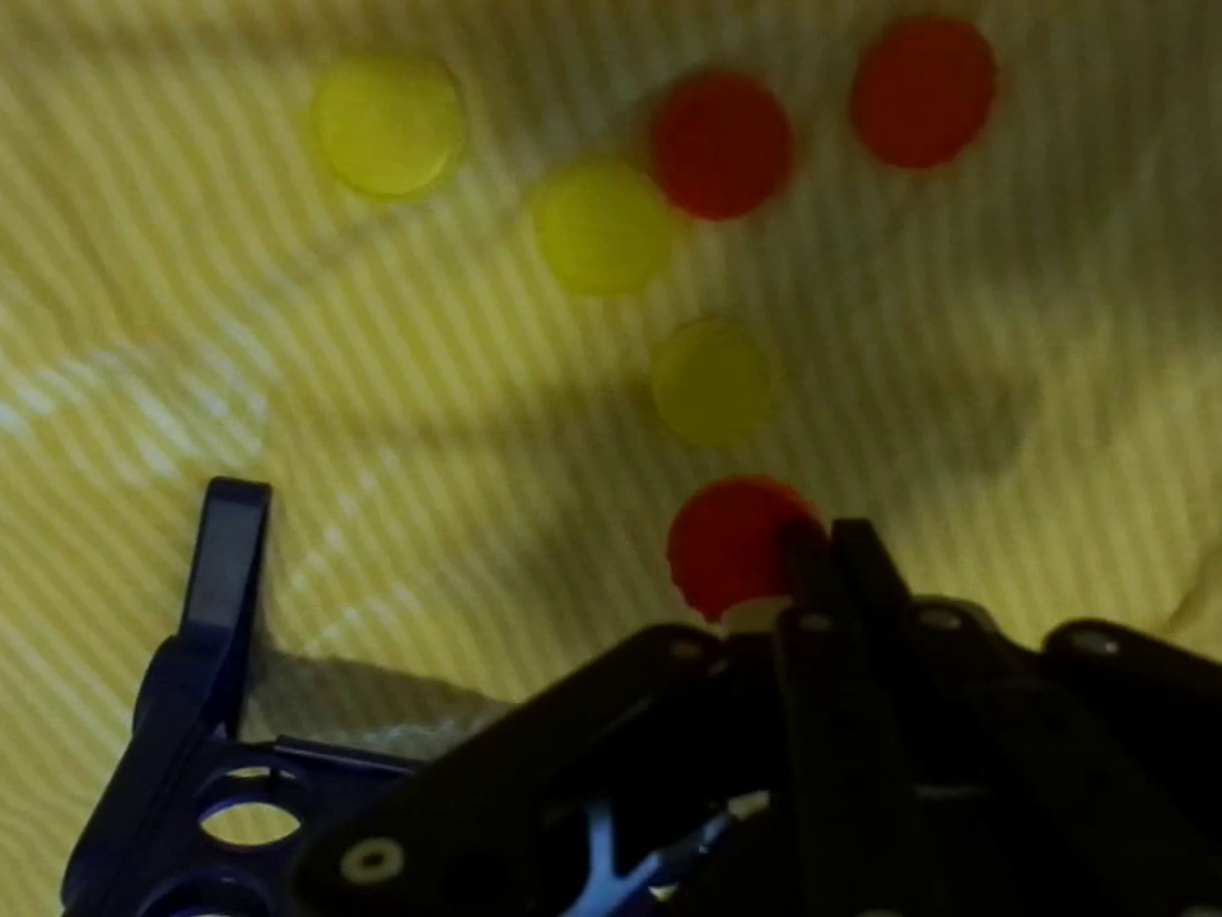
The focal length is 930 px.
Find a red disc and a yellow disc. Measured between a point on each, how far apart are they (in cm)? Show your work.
Red disc: at (723, 131), depth ≈ 20.8 cm
Yellow disc: at (388, 112), depth ≈ 19.4 cm
Difference across the image ≈ 7.0 cm
Depth difference = 20.8 - 19.4 = 1.4 cm
Total distance = √(difference across the image² + depth difference²) = √(7.0² + 1.4²) = 7.1 cm
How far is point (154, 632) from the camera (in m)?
0.26
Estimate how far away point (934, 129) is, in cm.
21.2
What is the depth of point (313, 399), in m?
0.23
